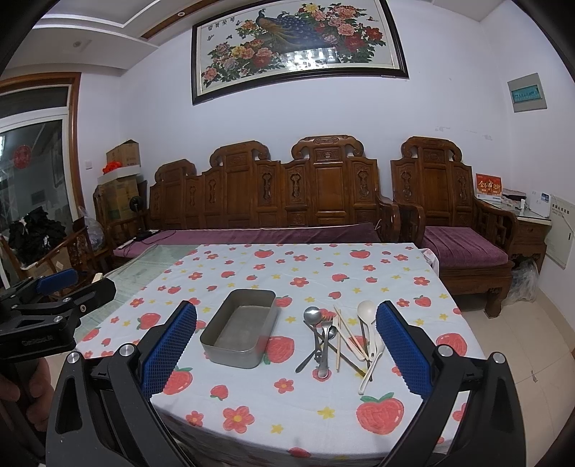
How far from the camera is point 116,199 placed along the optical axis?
1.626 m

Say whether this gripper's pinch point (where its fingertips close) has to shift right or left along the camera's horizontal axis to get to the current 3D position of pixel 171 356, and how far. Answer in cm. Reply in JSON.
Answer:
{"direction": "left", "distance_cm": 5.3}

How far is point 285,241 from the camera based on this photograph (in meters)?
1.321

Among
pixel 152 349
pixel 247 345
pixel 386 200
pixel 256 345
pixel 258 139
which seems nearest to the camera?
pixel 152 349

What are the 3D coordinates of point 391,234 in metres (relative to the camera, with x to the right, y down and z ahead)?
(0.482, -0.038, 0.931)

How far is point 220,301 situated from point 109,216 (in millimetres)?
1915

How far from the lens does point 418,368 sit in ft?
0.216

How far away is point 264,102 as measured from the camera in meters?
1.471

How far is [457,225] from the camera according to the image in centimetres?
126.5

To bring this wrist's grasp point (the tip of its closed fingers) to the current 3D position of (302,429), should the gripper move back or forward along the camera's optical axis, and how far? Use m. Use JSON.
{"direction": "forward", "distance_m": 0.118}

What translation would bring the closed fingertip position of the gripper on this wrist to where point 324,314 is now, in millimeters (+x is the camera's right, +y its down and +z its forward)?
(91, 139, 385)

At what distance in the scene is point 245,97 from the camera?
1486mm

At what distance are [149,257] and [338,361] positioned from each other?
1022mm

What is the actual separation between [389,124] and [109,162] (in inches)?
108.28

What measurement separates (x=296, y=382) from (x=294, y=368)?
3.2 centimetres

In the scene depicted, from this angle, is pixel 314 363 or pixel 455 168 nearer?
pixel 314 363

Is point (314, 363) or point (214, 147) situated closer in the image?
point (314, 363)

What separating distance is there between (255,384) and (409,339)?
1.166 ft

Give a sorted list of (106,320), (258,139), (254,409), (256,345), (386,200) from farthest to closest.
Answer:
(258,139)
(386,200)
(106,320)
(256,345)
(254,409)

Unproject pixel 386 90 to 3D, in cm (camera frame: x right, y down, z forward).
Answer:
(73.5, -111.6, 121.8)

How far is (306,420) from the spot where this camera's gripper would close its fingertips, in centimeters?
27.7

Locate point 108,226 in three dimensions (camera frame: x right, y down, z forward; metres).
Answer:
(-1.578, -0.144, 1.493)

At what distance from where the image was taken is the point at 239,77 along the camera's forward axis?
55.70 inches

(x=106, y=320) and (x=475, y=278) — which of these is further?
(x=475, y=278)

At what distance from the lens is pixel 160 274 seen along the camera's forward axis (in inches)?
30.96

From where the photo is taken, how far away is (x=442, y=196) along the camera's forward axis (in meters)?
1.288

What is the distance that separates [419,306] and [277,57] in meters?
1.869
